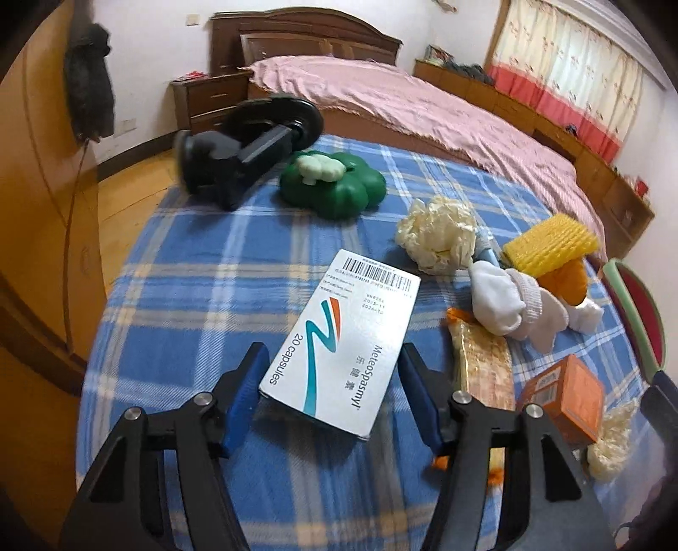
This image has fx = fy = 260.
### I need to know: is the medicine box at x=339, y=348 over 6 cm from the camera? Reply YES or NO.
YES

### Let me check the distance from the medicine box at x=339, y=348 to pixel x=289, y=368. Use centimetres.
about 2.3 cm

### What's the 3D distance pixel x=556, y=305 to pixel x=297, y=442? Use centimetres.
about 18.1 cm

### Kindly provide the distance between pixel x=421, y=143 and pixel x=147, y=346. Use centimetres.
about 92.5 cm

### How far does pixel x=147, y=346 lie from the point of view of this shot? Use centimetres.
about 11.8 cm

### Which is nearer to the camera, would you say: pixel x=297, y=442 or pixel x=421, y=143?
pixel x=297, y=442

### So how far is pixel x=450, y=92 from pixel x=245, y=200? Use centimetres.
about 340.5 cm

### Along the viewing direction, how far away is pixel x=289, y=368? Use centimetres.
about 10.0 cm

